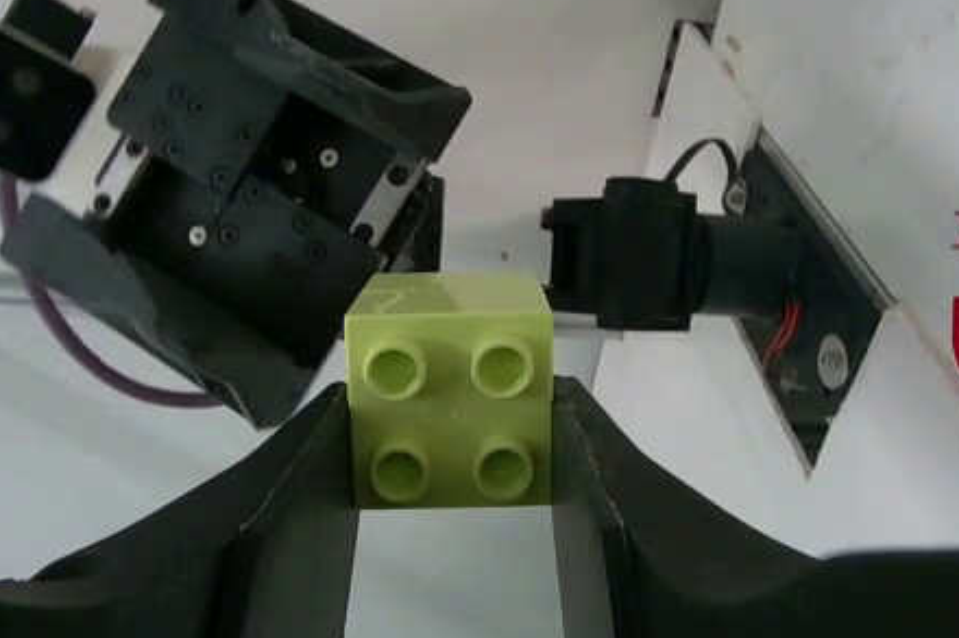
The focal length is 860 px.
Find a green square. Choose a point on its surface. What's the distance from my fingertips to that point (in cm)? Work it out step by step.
Where the fingertips would meet: pixel (457, 396), depth ≈ 14.9 cm
Green square: pixel (447, 349), depth ≈ 13.3 cm
Forward = object depth - fingertip depth = 13.3 - 14.9 = -1.6 cm
Right of the fingertips ≈ -0.1 cm
Down from the fingertips ≈ -0.9 cm
Distance = √(forward² + right² + down²) = √((-1.6)² + (-0.1)² + (-0.9)²) = 1.8 cm
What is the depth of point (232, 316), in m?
0.249
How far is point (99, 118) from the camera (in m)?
0.278
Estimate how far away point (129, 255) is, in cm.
25.9
